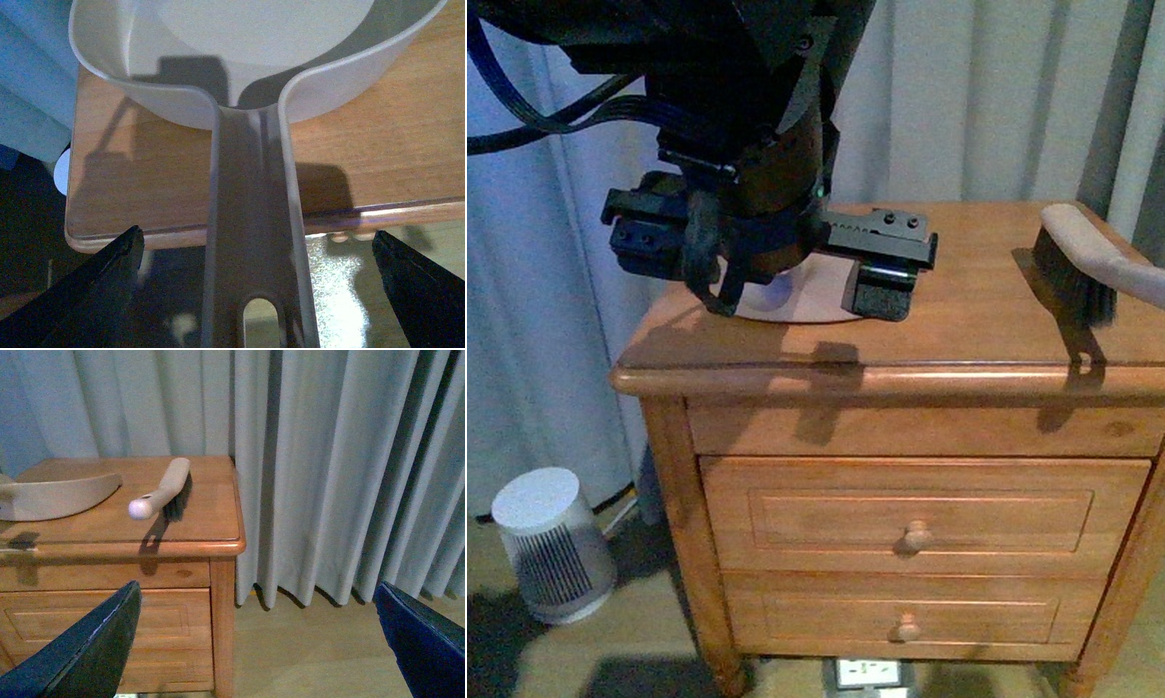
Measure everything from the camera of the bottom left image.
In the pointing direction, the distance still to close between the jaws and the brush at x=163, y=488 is 29.2 centimeters.
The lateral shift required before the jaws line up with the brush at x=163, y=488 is 10.2 centimeters to the left.
